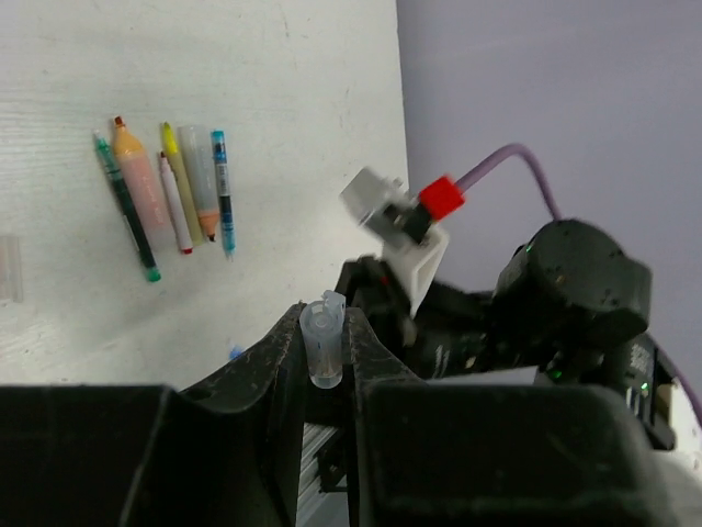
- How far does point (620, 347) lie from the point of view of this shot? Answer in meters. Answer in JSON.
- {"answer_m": 0.275}
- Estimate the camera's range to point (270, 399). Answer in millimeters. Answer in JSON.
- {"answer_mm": 75}
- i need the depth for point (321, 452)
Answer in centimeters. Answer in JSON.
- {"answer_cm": 58.6}
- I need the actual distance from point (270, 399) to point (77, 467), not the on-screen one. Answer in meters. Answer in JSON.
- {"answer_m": 0.046}
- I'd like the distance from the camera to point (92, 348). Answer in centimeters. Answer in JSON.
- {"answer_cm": 32.2}
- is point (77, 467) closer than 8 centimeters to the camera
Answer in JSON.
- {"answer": true}
